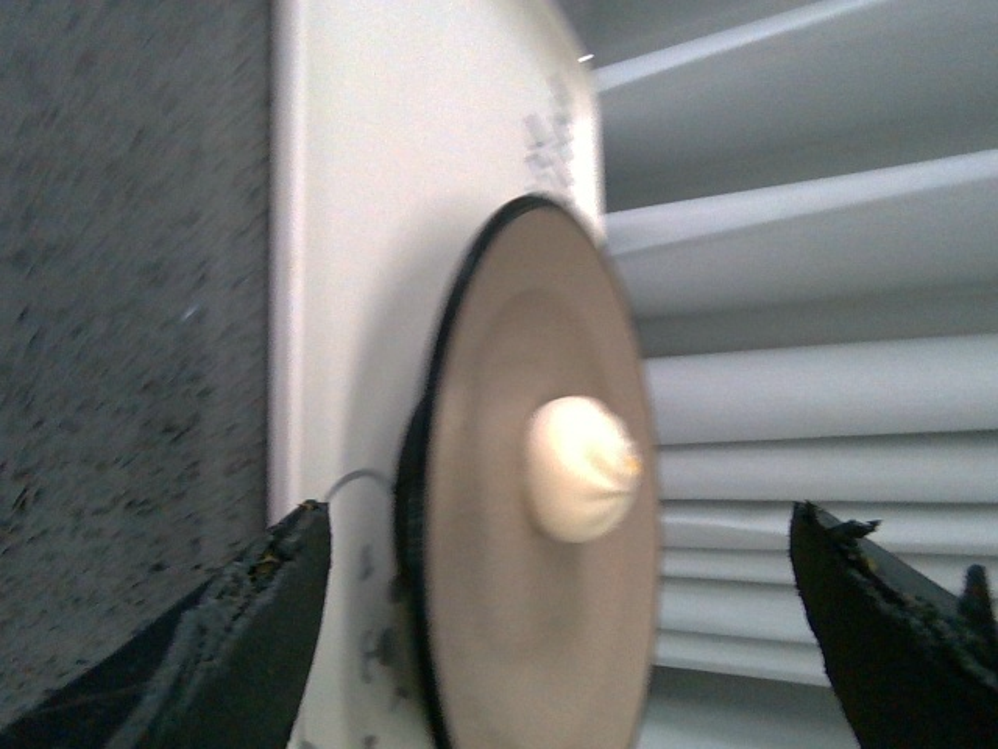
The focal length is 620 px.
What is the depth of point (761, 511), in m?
0.391
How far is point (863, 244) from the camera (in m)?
0.374
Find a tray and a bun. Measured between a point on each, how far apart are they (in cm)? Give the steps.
Tray: pixel (389, 233), depth: about 22.1 cm
Bun: pixel (582, 468), depth: about 23.4 cm
Offset across the image: about 11.1 cm
Depth offset = 23.4 - 22.1 = 1.3 cm
Straight-line distance = sqrt(offset across the image^2 + depth offset^2) = sqrt(11.1^2 + 1.3^2) = 11.2 cm
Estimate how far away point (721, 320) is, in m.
0.444
